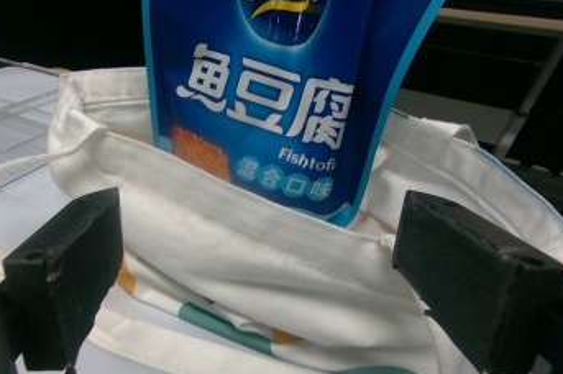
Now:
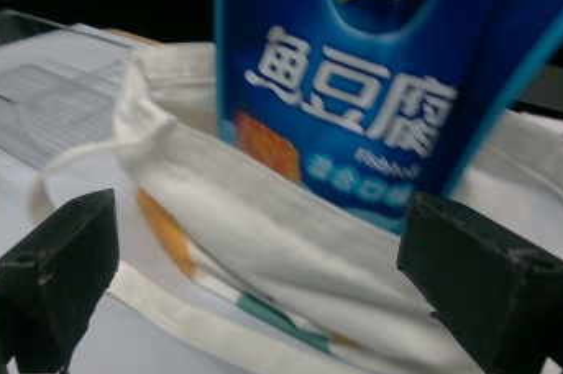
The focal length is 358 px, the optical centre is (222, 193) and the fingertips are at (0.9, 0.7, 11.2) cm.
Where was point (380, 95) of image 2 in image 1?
[294, 98]
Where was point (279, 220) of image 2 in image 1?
[209, 216]
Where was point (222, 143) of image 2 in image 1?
[153, 148]
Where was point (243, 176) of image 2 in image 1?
[173, 177]
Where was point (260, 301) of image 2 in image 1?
[201, 308]
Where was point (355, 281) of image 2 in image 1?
[283, 269]
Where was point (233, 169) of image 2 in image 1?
[164, 171]
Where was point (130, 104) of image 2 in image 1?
[64, 120]
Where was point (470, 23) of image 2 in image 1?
[357, 29]
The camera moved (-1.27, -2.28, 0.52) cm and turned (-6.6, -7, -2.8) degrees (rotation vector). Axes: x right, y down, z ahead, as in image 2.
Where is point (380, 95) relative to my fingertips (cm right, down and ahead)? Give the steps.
Match in image 1: (294, 98)
Lens distortion: small
With the camera's turn undone = (294, 98) rotated by (6.6, 7, 2.8) degrees = (351, 53)
Parallax in y = 53 - 95 = -42 px
Pixels from centre = 53 - 193 = -140 px
Depth = (focal length * move down - pixels from centre * move ahead) / parallax = (358 * (-2.28) - (-140) * 0.52) / (-42) = (-816.24 - (-72.8)) / (-42) = -743.44 / (-42) = 17.7 cm
Right of the camera = (x - centre x) * depth / focal length = (380 - 222) * 17.7 / 358 = 7.8 cm
Down from the camera = (y - centre y) * depth / focal length = (95 - 193) * 17.7 / 358 = -4.8 cm
From the fingertips = (right, down, depth) - fingertips = (7.8, -4.8, 17.7) - (0.9, 0.7, 11.2) = (6.9, -5.5, 6.5) cm
Would the fingertips close on that exact spot? no
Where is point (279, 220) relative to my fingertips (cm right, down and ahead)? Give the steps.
Match in image 1: (209, 216)
Lens distortion: small
With the camera's turn undone = (209, 216) rotated by (6.6, 7, 2.8) degrees = (253, 175)
Parallax in y = 175 - 220 = -45 px
Pixels from centre = 175 - 193 = -18 px
Depth = (focal length * move down - pixels from centre * move ahead) / parallax = (358 * (-2.28) - (-18) * 0.52) / (-45) = (-816.24 - (-9.36)) / (-45) = -806.88 / (-45) = 17.9 cm
Right of the camera = (x - centre x) * depth / focal length = (279 - 222) * 17.9 / 358 = 2.9 cm
Down from the camera = (y - centre y) * depth / focal length = (220 - 193) * 17.9 / 358 = 1.3 cm
From the fingertips = (right, down, depth) - fingertips = (2.9, 1.3, 17.9) - (0.9, 0.7, 11.2) = (2.0, 0.6, 6.7) cm
Would the fingertips close on that exact spot? no
